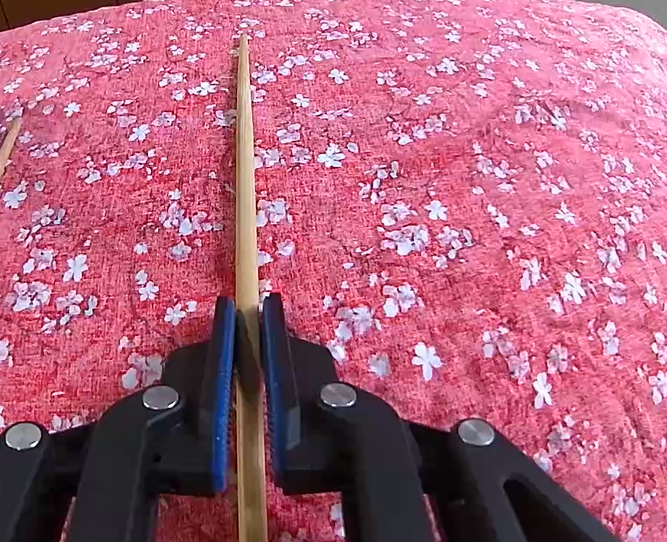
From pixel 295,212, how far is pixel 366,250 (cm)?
2.9

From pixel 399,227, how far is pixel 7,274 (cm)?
14.2

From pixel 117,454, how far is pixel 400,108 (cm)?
18.3

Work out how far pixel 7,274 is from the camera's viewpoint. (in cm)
12.8

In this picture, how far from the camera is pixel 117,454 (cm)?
6.3

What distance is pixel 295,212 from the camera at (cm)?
15.8

